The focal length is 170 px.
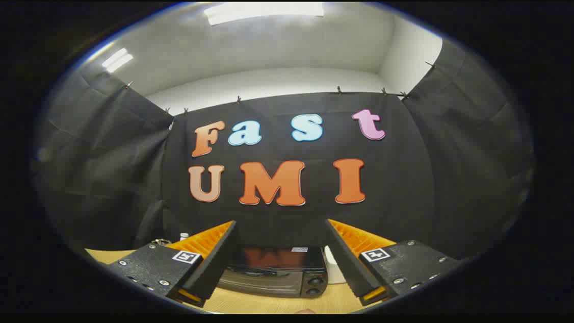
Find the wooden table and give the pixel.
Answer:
(267, 305)

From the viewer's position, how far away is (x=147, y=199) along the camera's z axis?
3.216 ft

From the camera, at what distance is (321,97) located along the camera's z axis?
4.313 ft

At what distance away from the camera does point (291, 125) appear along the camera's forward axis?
122.0 cm

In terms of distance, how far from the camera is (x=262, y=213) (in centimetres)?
102.0

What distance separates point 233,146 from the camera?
1.229m

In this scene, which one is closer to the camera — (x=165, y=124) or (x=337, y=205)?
(x=337, y=205)

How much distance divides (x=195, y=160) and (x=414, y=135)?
1.822 metres

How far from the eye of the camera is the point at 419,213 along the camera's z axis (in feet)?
2.819

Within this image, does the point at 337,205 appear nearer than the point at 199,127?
Yes

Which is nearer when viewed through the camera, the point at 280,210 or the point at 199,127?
the point at 280,210

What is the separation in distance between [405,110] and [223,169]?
1643 mm

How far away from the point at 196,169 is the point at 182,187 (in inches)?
8.80

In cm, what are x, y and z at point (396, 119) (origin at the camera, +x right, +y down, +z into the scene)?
(91.3, -40.4, 113.7)

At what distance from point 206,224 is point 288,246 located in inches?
24.11

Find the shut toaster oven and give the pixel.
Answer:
[275, 278]

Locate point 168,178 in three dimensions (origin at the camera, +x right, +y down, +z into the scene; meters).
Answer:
(-1.031, 0.163, 1.184)

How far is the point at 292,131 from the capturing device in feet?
3.924

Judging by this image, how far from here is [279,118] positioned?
127.0cm
